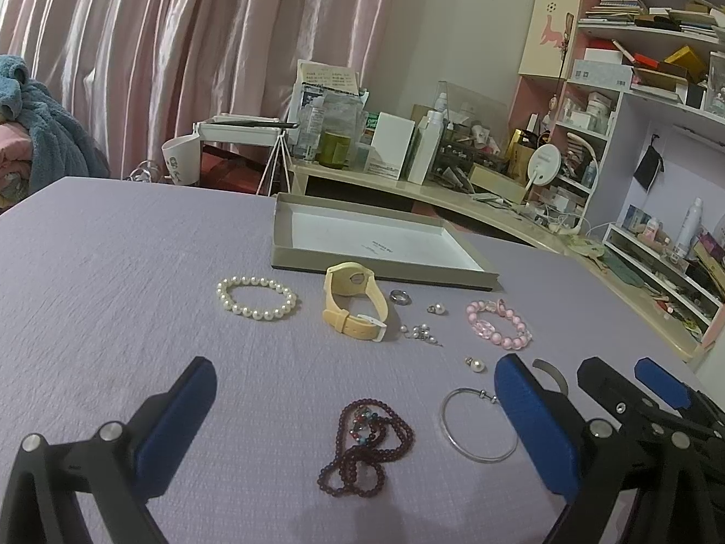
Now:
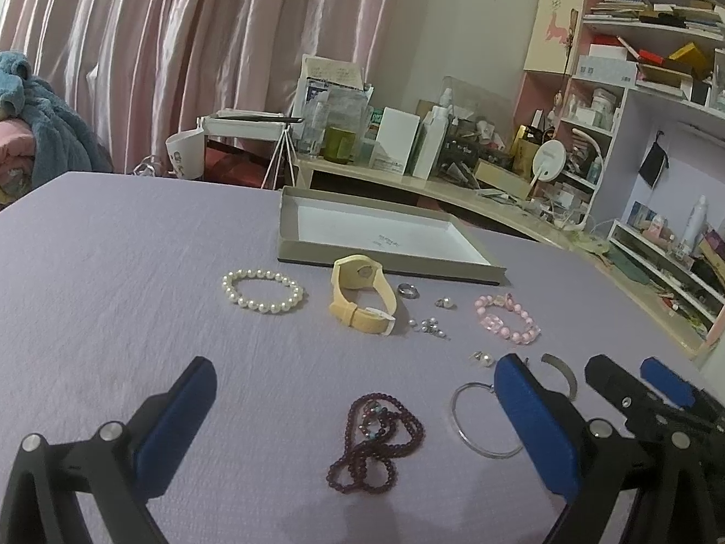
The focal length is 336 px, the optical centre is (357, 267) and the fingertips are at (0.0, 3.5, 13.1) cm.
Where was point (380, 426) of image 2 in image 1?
[370, 431]
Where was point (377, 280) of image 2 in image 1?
[369, 287]
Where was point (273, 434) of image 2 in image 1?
[268, 437]
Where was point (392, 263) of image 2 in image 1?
[385, 269]
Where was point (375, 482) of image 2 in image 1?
[365, 485]
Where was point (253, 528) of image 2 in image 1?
[248, 530]
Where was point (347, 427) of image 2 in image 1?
[338, 432]
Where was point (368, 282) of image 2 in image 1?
[360, 289]
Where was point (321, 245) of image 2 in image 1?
[314, 252]
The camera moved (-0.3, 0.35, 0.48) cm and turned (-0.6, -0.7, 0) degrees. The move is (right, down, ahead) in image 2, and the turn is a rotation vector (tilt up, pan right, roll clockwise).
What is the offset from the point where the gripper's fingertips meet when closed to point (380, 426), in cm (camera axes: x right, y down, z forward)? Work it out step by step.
Match in image 1: (370, 431)
Lens distortion: too large to triangulate
Depth by eye: about 20.0 cm
Right of the camera: about 1.5 cm
Down from the camera: about 10.4 cm
From the fingertips = (right, down, depth) - fingertips = (1.5, 10.4, 20.0) - (0.0, 3.5, 13.1) = (1.5, 6.9, 6.9) cm
Is that point where the fingertips would close? no
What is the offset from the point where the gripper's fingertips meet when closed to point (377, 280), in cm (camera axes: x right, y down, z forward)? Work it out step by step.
Match in image 1: (369, 287)
Lens distortion: small
Corrected for the turn = (369, 287) rotated by (0.6, 0.7, 0) degrees = (373, 283)
Shift in x = 373 - 377 = -4 px, too small to triangulate
Depth by eye: about 32.1 cm
Right of the camera = (x - centre x) * depth / focal length = (377 - 357) * 32.1 / 336 = 1.9 cm
Down from the camera = (y - centre y) * depth / focal length = (280 - 267) * 32.1 / 336 = 1.2 cm
From the fingertips = (right, down, depth) - fingertips = (1.9, 1.2, 32.1) - (0.0, 3.5, 13.1) = (1.9, -2.3, 19.0) cm
Is that point where the fingertips would close? no
